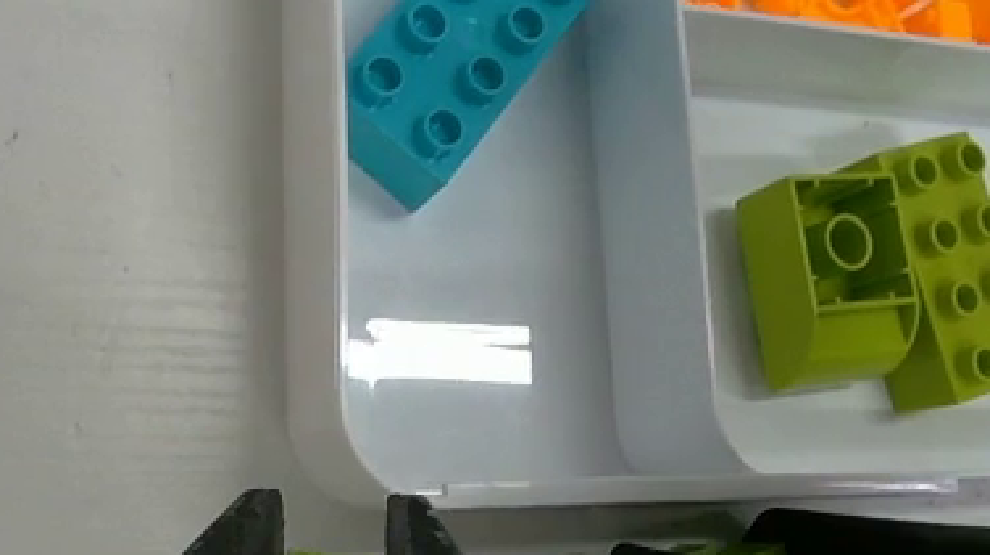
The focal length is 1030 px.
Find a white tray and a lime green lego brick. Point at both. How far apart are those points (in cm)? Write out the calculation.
White tray: pixel (456, 377), depth ≈ 22.5 cm
Lime green lego brick: pixel (833, 290), depth ≈ 24.0 cm
Offset in the image plane ≈ 9.2 cm
Depth offset = 24.0 - 22.5 = 1.5 cm
Distance = √(offset in the image plane² + depth offset²) = √(9.2² + 1.5²) = 9.3 cm
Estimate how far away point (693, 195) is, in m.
0.20
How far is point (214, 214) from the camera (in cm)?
21.5
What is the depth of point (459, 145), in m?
0.21
